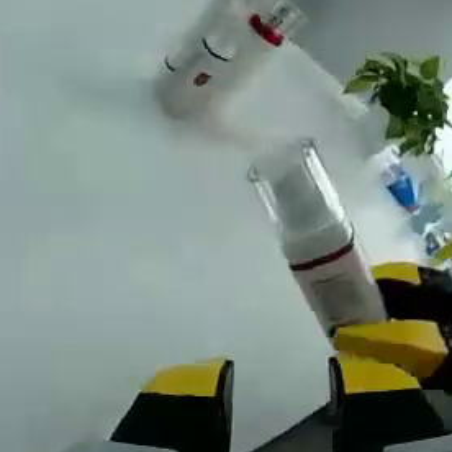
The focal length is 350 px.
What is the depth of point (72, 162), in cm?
21.2
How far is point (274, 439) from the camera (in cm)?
20.2
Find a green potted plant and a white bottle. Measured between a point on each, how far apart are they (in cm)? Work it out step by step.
Green potted plant: at (408, 89), depth ≈ 99.6 cm
White bottle: at (316, 233), depth ≈ 12.5 cm
Gap in the image plane ≈ 54.5 cm
Depth gap = 99.6 − 12.5 = 87.1 cm
Straight-line distance = √(gap in the image plane² + depth gap²) = √(54.5² + 87.1²) = 102.7 cm
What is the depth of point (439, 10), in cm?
226.4
